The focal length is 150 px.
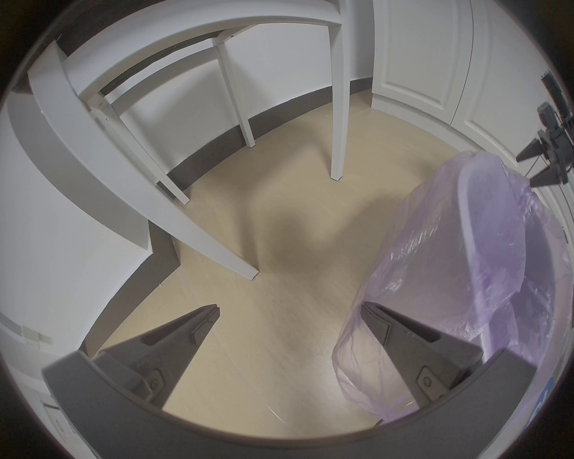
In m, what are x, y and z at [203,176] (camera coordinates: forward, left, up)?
(0.526, 0.313, 0.207)

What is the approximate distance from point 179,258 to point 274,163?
410 millimetres

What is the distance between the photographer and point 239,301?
0.977ft

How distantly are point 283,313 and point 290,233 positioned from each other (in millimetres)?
170

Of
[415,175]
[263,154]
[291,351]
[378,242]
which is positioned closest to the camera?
[291,351]

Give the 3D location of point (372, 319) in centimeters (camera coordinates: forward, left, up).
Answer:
(7.7, -5.1, -5.3)

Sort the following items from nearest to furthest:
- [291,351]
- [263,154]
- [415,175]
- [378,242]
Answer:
[291,351] < [378,242] < [415,175] < [263,154]

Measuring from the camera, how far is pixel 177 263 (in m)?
0.353

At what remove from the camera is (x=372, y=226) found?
0.327 m

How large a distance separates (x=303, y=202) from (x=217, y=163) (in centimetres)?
39.4

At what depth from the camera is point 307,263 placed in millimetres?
314

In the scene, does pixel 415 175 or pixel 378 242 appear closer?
pixel 378 242

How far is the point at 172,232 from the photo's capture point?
0.423 feet

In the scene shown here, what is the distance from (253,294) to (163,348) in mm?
274

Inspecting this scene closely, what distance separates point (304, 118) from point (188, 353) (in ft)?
2.712

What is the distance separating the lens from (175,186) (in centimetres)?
40.7

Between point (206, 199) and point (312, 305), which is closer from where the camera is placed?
point (312, 305)

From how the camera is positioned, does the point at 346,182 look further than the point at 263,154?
No

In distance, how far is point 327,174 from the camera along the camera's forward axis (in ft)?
1.387

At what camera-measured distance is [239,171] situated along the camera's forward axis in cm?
49.5

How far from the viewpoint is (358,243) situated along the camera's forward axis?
31.4 cm

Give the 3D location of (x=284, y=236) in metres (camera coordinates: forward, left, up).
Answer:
(0.353, 0.005, -0.013)

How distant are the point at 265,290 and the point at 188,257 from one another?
0.235m
